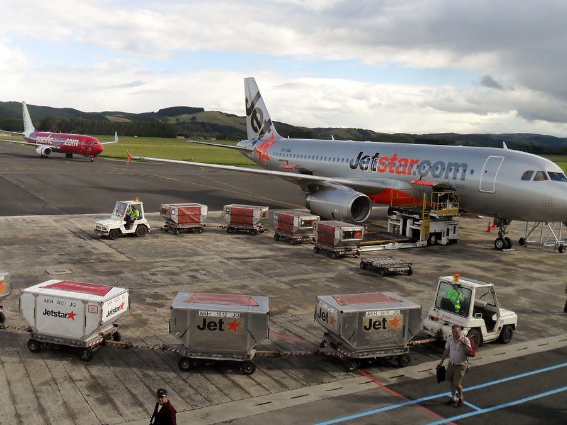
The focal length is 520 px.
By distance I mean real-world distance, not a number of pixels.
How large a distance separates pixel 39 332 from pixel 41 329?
145mm

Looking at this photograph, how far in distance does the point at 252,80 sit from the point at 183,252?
96.6ft

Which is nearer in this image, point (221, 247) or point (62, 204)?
point (221, 247)

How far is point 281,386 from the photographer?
13.1 meters

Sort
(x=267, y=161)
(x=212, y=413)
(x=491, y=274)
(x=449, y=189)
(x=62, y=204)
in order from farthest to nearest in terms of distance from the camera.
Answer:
(x=267, y=161), (x=62, y=204), (x=449, y=189), (x=491, y=274), (x=212, y=413)

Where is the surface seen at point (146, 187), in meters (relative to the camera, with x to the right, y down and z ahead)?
(-14.62, -2.62, 54.88)

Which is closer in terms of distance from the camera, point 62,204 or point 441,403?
point 441,403

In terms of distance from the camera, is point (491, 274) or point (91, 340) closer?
point (91, 340)

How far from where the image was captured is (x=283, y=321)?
17.7 m

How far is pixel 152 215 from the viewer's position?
39041mm

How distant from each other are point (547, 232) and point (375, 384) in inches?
1255

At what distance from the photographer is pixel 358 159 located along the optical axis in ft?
128

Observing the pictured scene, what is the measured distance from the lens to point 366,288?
22153mm

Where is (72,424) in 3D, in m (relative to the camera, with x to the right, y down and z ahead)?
(-4.40, 4.42, 10.62)

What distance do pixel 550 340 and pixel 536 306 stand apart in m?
3.86

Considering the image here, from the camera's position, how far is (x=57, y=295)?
13664mm

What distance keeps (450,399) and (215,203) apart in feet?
118

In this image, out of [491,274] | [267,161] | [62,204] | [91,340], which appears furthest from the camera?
[267,161]

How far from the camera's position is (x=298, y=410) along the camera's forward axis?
11893 mm

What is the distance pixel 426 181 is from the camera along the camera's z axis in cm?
3312

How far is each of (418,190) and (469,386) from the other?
21258 millimetres

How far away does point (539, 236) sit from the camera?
3802cm

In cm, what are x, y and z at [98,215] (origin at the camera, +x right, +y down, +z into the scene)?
(-1356, 19, 3754)
